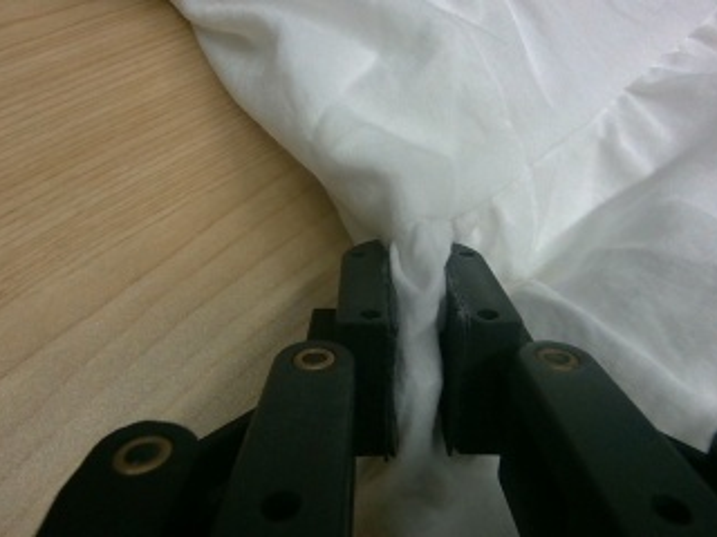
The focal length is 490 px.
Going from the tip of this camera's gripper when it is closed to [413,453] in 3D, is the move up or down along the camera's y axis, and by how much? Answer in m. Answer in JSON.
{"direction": "down", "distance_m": 0.025}

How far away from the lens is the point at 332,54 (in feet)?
0.432

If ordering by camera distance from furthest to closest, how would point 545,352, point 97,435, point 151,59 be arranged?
point 151,59 → point 97,435 → point 545,352

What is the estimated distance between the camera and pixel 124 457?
0.186ft

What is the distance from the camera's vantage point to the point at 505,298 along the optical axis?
82 millimetres

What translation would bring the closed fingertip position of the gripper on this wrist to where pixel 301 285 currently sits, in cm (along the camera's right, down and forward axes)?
(-2.4, -0.4, 0.4)

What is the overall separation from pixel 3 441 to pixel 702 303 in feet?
0.556

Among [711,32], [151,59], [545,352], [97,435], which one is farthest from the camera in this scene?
[711,32]

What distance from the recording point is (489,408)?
0.259 feet

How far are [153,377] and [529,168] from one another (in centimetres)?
11.1

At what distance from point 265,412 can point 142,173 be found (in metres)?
0.091

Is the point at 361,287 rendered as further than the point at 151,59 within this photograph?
No

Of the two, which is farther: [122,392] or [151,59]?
[151,59]

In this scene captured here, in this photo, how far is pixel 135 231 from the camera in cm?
12.0

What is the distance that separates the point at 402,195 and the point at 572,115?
9.0 cm

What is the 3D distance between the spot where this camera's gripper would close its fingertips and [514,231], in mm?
35

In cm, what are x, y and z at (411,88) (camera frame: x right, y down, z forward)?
(1.4, -4.9, 13.3)

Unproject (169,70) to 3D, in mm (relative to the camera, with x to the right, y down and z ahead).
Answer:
(-57, -59, 145)

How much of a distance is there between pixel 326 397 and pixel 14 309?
0.085 metres

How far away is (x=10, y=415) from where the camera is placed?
0.323 ft

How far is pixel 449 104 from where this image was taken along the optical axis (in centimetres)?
13.4

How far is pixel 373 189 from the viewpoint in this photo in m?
0.108

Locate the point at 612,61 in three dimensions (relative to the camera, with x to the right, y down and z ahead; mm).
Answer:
(93, -76, 176)

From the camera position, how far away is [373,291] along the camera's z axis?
0.085 m

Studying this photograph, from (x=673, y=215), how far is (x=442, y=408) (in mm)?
111

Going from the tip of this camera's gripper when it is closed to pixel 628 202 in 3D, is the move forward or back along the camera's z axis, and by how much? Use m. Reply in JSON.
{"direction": "forward", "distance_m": 0.036}
